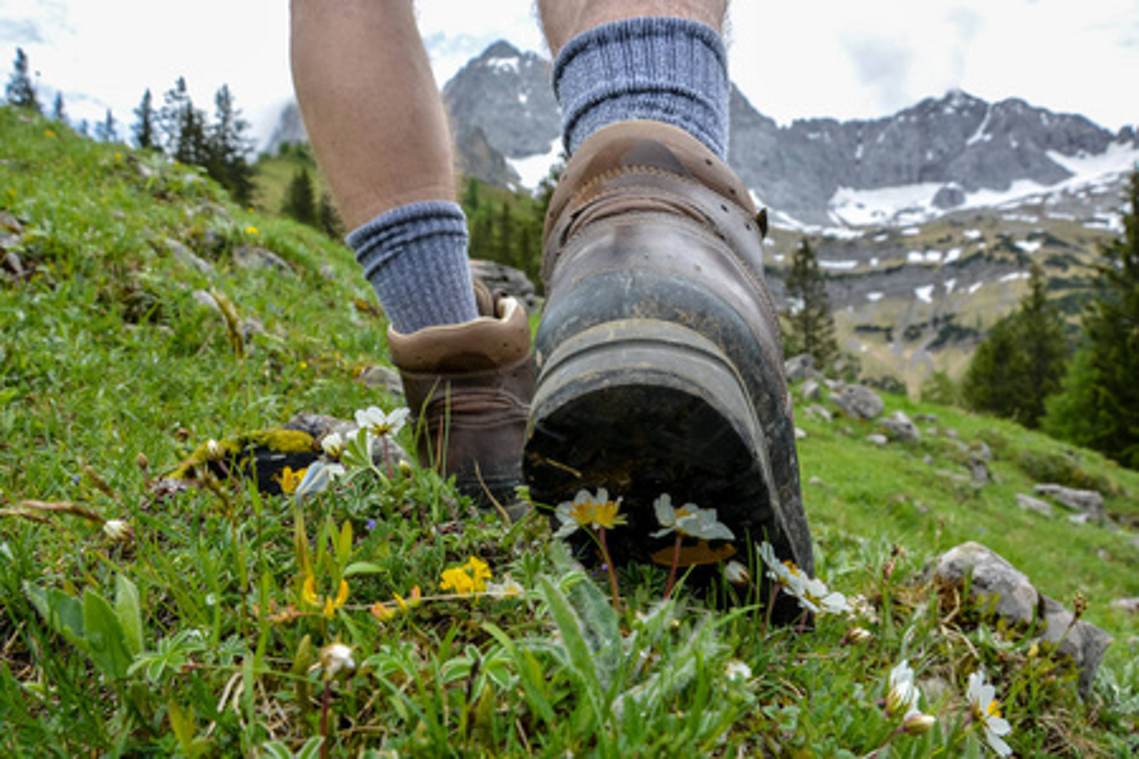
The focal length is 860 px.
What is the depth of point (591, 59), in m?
0.44
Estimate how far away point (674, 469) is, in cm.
30.0
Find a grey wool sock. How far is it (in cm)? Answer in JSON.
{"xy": [644, 79], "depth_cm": 43.4}
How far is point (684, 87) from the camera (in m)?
0.44
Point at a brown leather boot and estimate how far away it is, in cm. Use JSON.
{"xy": [661, 350], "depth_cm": 30.1}
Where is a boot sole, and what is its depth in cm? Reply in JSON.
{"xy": [651, 433], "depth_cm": 29.4}
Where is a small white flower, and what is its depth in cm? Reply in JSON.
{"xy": [689, 522], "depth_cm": 30.2}
